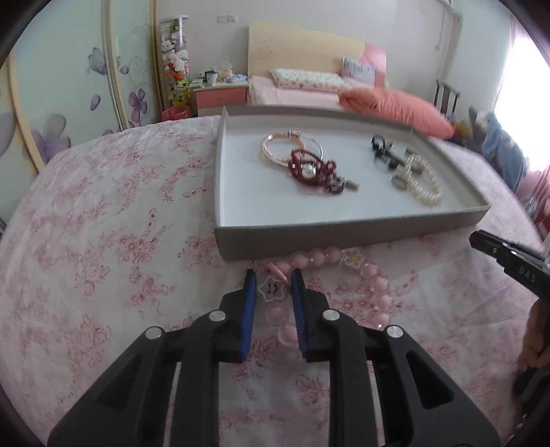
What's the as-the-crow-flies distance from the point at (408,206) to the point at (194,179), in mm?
221 mm.

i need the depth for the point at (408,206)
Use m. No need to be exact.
0.19 m.

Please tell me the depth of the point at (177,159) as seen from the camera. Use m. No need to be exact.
0.22 m.

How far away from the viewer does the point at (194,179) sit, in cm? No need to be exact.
19 cm.

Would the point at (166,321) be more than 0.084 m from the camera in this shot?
Yes.

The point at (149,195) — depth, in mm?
176 mm.

